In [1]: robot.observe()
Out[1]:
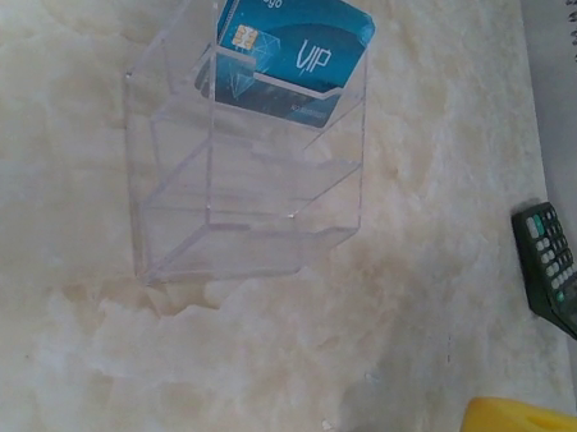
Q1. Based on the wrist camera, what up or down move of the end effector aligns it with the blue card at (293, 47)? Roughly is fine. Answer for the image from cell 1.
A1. Up by 2 inches

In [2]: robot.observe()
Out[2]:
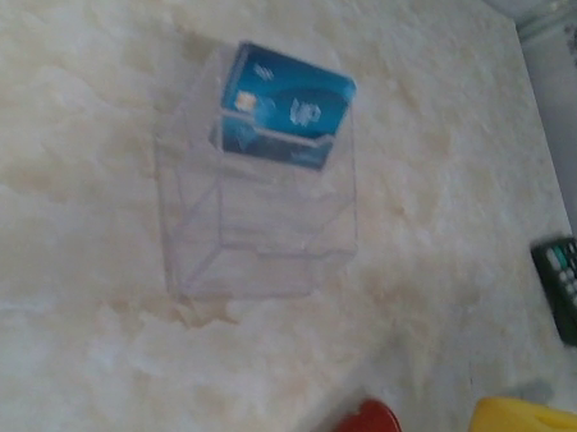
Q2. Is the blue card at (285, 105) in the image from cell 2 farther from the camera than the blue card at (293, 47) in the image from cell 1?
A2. Yes

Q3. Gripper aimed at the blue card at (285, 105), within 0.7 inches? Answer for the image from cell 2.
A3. No

